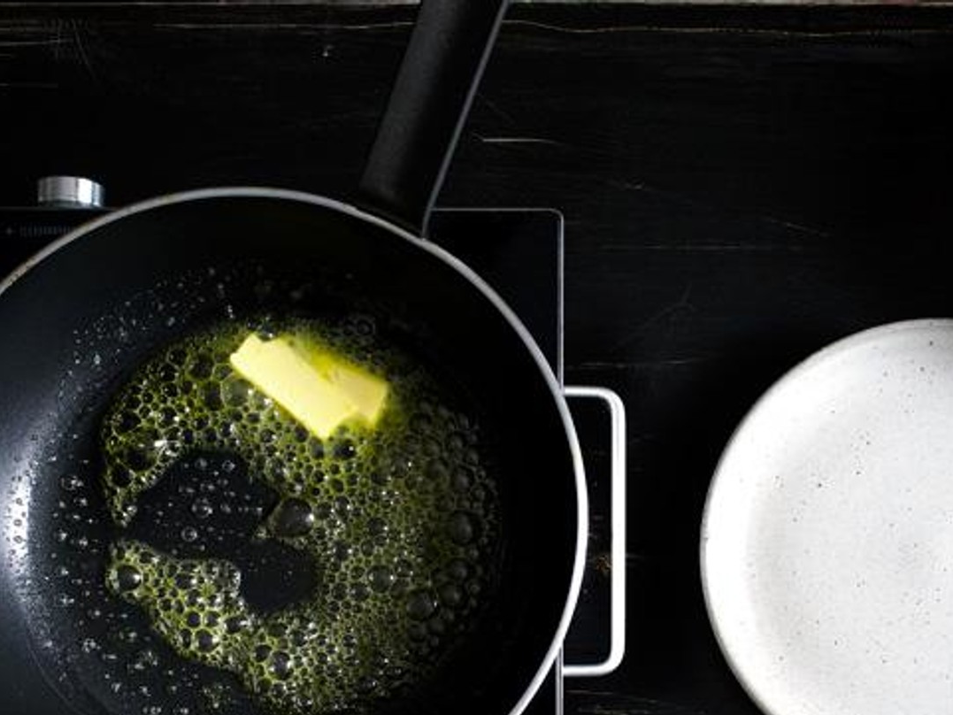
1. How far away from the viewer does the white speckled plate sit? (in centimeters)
About 102.7 cm
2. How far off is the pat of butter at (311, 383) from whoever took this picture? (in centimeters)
About 99.4 cm
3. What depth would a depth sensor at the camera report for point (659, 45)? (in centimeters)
About 104.7 cm
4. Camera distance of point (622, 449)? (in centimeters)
About 99.8 cm
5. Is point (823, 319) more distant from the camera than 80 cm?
Yes
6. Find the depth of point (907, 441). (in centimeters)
About 103.0 cm
